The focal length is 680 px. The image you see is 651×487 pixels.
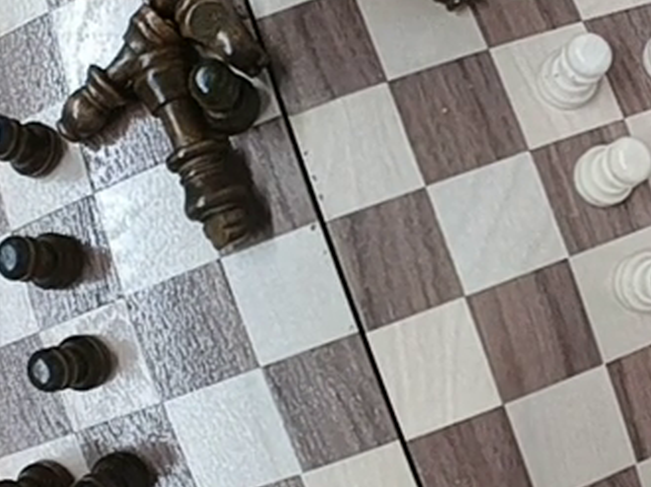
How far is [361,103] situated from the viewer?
0.588 ft

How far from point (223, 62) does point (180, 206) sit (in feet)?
0.133

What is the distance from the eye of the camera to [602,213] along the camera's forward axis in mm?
172

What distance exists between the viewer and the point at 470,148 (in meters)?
0.176

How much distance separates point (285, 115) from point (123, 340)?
7.6cm

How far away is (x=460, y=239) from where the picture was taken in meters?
0.174

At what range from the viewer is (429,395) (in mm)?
172

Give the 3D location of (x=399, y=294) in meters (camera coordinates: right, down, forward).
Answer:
(0.019, 0.013, 0.175)

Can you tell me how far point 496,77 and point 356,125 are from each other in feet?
0.133

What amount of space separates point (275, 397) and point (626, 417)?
95mm

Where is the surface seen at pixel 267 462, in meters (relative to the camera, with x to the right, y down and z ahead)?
(-0.016, 0.058, 0.175)

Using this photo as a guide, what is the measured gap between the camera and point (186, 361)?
179mm

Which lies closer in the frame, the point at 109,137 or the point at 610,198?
the point at 610,198

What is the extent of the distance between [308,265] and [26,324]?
86 mm

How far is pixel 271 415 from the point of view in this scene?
0.176 m

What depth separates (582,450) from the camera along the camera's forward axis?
16.7 centimetres

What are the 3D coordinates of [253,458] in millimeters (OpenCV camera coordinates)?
(-20, 57, 175)

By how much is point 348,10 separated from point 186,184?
0.215 feet

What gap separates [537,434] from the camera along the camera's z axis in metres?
0.169
